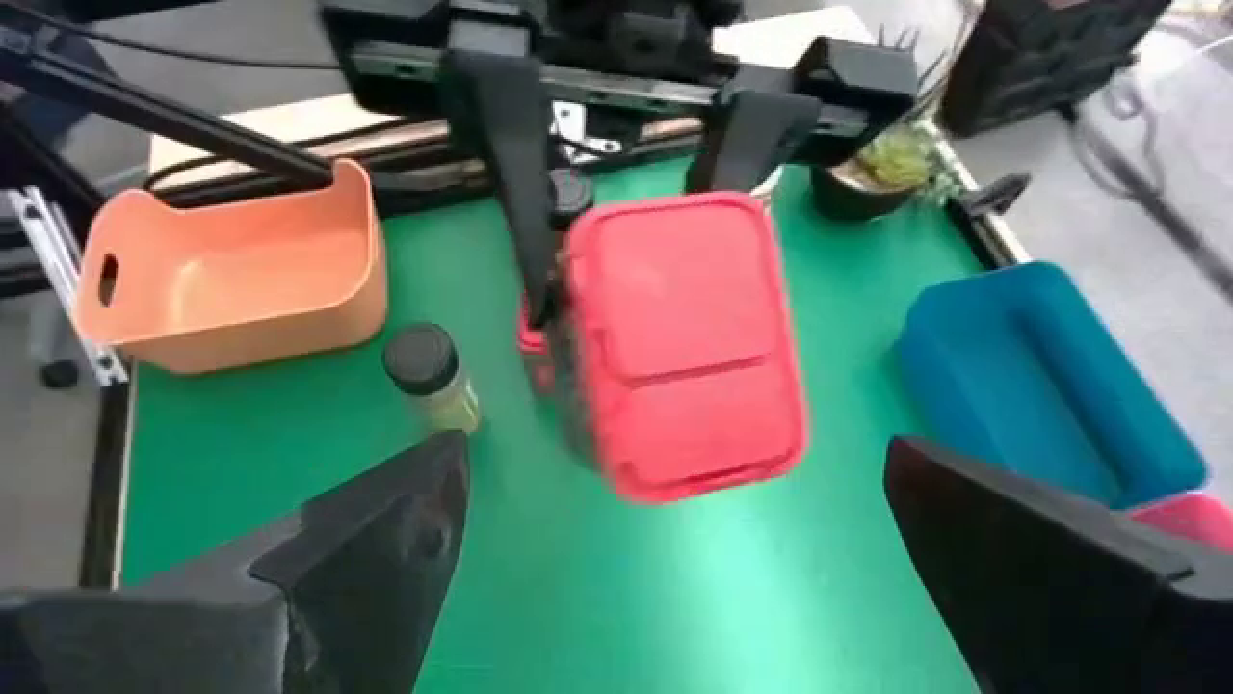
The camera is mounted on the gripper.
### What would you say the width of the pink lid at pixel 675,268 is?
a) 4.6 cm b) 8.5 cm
a

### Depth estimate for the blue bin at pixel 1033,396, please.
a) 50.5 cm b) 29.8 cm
a

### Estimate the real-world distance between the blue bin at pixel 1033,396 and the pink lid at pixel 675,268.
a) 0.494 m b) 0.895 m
a

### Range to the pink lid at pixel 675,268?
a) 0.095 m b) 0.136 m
b

